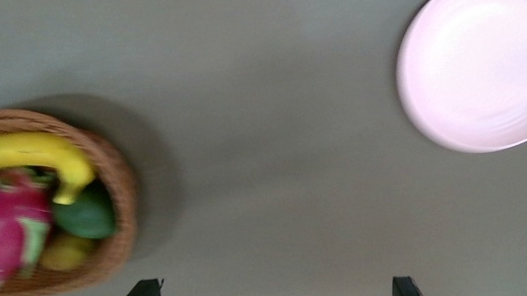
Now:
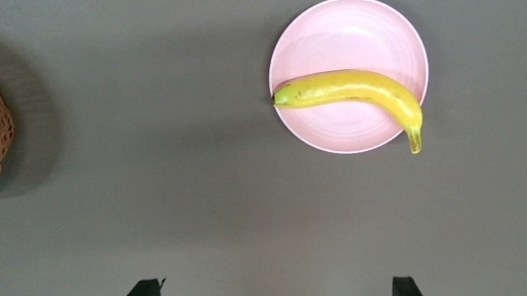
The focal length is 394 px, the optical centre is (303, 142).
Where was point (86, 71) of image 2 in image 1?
[201, 113]
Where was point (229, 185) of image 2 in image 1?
[365, 208]
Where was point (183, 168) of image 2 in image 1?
[313, 199]
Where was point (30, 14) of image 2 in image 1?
[141, 66]
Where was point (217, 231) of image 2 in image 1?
[358, 262]
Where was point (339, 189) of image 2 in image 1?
[490, 191]
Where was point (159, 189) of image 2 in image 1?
[290, 225]
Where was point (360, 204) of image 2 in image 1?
[518, 205]
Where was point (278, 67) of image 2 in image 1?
[408, 67]
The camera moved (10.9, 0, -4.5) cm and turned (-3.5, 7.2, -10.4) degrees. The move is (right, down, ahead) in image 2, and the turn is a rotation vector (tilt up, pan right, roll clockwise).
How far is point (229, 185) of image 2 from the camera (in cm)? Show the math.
Same point in image 1: (365, 208)
Lens distortion: small
Without the rotation = (365, 208) rotated by (3.5, -7.2, 10.4) degrees = (304, 188)
Shift in x = 304 - 229 = 75 px
Pixels from centre = 304 - 303 = 1 px
Depth = (focal length · move right - pixels from centre · move ahead) / shift = (394 · 10.9 - 1 · (-4.5)) / 75 = (4294.6 - (-4.5)) / 75 = 4299.1 / 75 = 57.3 cm
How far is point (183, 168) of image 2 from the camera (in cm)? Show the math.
Same point in image 1: (313, 199)
Lens distortion: small
Without the rotation = (313, 199) rotated by (3.5, -7.2, 10.4) degrees = (255, 171)
Shift in x = 255 - 183 = 72 px
Pixels from centre = 255 - 303 = -48 px
Depth = (focal length · move right - pixels from centre · move ahead) / shift = (394 · 10.9 - (-48) · (-4.5)) / 72 = (4294.6 - 216) / 72 = 4078.6 / 72 = 56.6 cm
